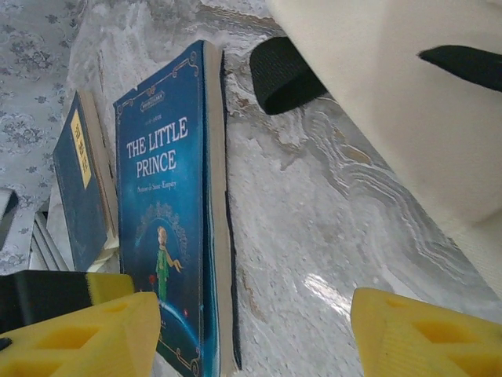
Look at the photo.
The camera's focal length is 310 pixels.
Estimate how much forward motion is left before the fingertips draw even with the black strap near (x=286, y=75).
About 7.8 centimeters, forward only.
